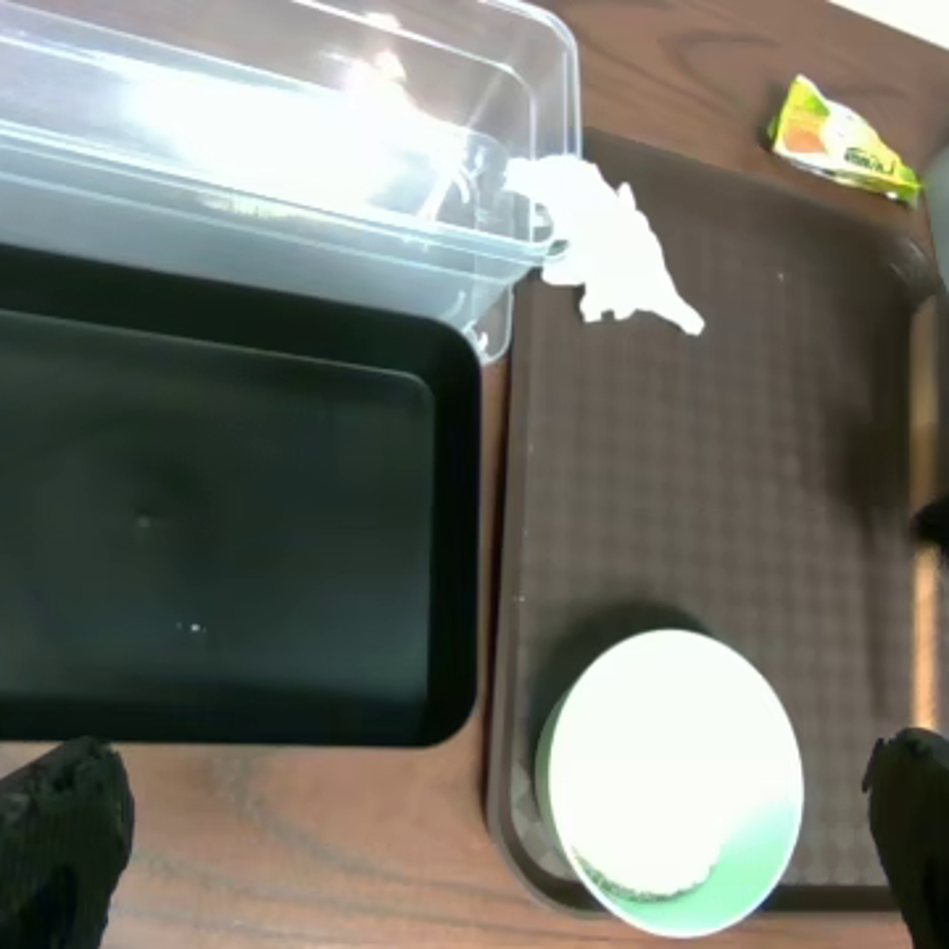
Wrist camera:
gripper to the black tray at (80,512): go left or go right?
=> left
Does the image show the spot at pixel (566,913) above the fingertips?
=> no
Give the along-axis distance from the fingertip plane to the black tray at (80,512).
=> approximately 9.3 in
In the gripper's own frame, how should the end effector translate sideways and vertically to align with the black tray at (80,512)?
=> left: 6.7 in, down: 3.7 in
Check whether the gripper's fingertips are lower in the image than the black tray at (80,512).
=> yes
